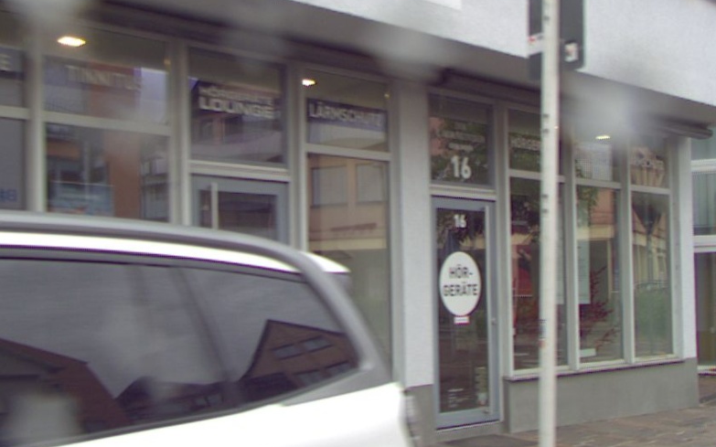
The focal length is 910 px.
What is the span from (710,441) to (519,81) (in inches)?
149

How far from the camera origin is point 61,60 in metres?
6.13

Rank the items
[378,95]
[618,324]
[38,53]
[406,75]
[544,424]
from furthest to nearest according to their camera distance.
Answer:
[618,324] > [544,424] > [378,95] > [406,75] > [38,53]

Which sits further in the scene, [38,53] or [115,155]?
[115,155]

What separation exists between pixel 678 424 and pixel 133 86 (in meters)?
6.76

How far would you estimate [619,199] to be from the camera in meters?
11.2

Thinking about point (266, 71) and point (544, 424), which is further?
point (544, 424)

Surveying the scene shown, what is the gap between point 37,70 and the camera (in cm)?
586

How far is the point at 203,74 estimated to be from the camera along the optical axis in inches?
324

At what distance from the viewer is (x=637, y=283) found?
11.0 m

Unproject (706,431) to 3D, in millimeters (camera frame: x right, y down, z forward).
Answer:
(3475, 2030, 9546)

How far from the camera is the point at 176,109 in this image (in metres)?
6.73

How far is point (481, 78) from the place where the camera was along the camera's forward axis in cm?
855

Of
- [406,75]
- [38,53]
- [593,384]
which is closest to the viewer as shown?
[38,53]

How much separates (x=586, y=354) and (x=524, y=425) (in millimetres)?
1556

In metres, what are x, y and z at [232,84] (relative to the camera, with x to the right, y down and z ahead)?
(-1.18, -1.24, 8.45)

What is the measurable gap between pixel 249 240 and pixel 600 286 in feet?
34.5

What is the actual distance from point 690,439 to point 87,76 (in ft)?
21.3

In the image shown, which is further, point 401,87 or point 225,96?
point 401,87

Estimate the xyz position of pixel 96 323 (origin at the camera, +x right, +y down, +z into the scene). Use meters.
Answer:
(-0.69, 0.25, 2.32)

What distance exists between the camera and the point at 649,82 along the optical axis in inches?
374

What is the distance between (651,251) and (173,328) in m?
10.6

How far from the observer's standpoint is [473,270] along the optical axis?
358 inches
